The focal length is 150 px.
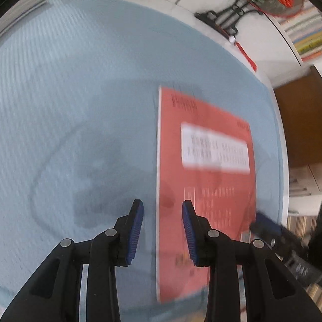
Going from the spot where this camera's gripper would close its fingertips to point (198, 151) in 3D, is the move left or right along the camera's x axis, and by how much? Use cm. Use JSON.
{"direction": "right", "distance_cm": 3.8}

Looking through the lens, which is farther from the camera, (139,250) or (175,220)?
(175,220)

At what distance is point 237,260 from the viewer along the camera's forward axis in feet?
0.197

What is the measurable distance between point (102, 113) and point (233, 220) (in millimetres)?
189

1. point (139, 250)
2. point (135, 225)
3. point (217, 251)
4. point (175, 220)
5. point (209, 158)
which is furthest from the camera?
point (209, 158)

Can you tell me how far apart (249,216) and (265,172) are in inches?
3.68

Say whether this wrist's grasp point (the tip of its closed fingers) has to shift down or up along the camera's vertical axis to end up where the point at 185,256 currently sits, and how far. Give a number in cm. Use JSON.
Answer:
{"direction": "down", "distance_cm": 5.6}

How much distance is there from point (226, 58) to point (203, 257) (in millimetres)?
366

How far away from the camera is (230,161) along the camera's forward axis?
0.182 m

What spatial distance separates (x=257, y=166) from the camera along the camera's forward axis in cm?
22.0

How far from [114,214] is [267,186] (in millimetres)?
260

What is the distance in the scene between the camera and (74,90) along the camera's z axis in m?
0.108

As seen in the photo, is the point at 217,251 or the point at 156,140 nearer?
the point at 217,251

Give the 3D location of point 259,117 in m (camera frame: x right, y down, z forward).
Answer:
(0.206, -0.092, 0.263)

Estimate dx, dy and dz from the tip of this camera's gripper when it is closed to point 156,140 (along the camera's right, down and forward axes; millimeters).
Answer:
(-5, -57, 7)

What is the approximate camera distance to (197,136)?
161mm

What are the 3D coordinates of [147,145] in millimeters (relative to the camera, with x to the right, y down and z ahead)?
(-12, -14, 132)

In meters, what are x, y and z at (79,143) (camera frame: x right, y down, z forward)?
(-0.062, -0.014, 0.105)

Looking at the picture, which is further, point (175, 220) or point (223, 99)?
point (223, 99)

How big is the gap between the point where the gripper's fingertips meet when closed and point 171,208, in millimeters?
10

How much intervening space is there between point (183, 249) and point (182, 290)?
0.175 ft

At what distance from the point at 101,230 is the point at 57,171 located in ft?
0.182

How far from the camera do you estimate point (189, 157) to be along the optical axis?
0.151 m

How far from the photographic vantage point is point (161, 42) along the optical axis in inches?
6.75

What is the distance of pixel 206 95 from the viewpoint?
0.609ft

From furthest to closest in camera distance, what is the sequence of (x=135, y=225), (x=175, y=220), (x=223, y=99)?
(x=223, y=99) > (x=175, y=220) > (x=135, y=225)

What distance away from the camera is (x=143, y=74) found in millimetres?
144
